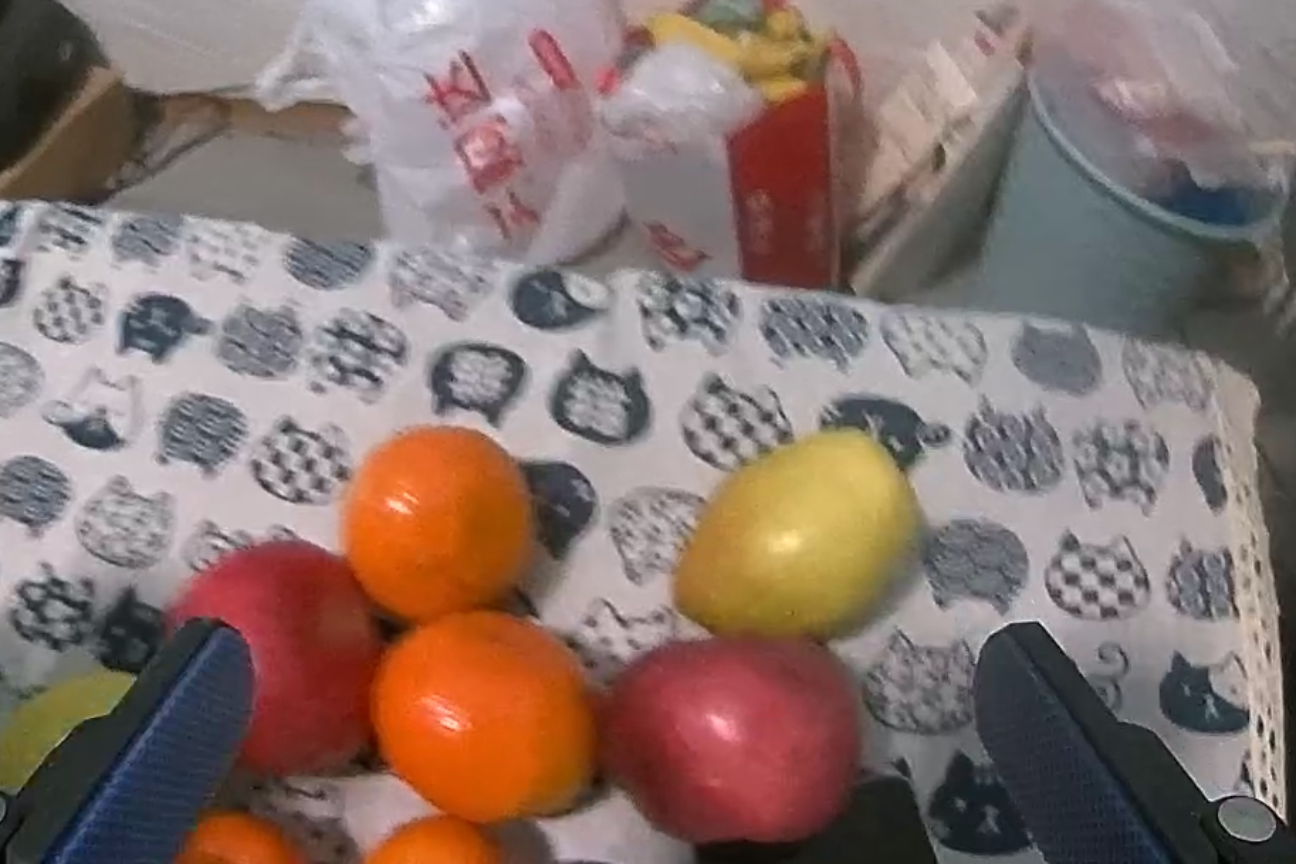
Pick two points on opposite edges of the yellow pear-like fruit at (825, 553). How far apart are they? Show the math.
Actual span ≈ 6.0 cm
Opposite edges: (717, 491), (887, 589)
Apparent span = sqrt((887 - 717)^2 + (589 - 491)^2) = 196 px
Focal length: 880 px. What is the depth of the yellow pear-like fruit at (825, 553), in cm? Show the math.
Distance from the camera = focal length * actual span / apparent span = 880 * 6.0 / 196 = 26.9 cm
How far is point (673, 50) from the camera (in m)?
0.627
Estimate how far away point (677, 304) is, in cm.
33.5
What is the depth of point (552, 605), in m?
0.298
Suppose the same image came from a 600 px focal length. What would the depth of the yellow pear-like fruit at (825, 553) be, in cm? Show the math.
Distance from the camera = focal length * actual span / apparent span = 600 * 6.0 / 196 = 18.4 cm
